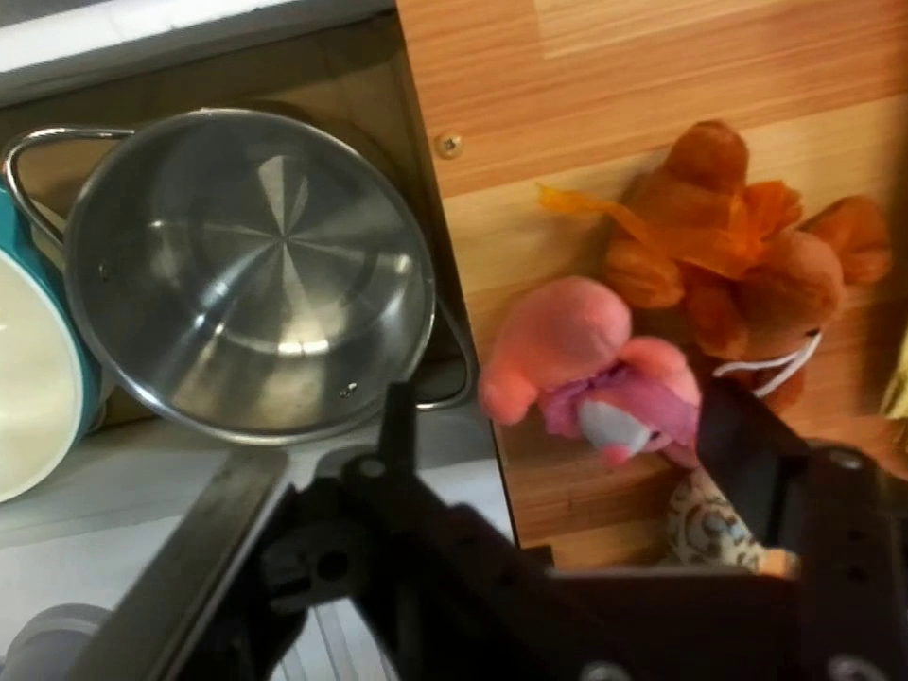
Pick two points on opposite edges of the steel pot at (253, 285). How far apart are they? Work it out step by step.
Actual size ≈ 12.9 cm
Edges: (71, 311), (418, 224)
Size in the image = √((418 - 71)² + (311 - 224)²) = 358 px
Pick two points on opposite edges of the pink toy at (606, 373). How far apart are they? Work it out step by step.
Actual size ≈ 3.8 cm
Edges: (583, 437), (629, 310)
Size in the image = √((629 - 583)² + (437 - 310)²) = 135 px
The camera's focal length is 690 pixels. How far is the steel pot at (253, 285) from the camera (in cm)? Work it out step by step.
Depth = focal length · actual size / size in the image = 690 · 12.9 / 358 = 24.9 cm
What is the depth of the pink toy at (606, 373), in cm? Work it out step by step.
Depth = focal length · actual size / size in the image = 690 · 3.8 / 135 = 19.4 cm
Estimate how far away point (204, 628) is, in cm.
8.3
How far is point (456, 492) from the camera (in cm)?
23.6
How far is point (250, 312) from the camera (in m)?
0.28
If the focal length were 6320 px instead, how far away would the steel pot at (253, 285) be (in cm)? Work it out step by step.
Depth = focal length · actual size / size in the image = 6320 · 12.9 / 358 = 227.7 cm
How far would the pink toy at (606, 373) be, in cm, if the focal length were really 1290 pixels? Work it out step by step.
Depth = focal length · actual size / size in the image = 1290 · 3.8 / 135 = 36.3 cm
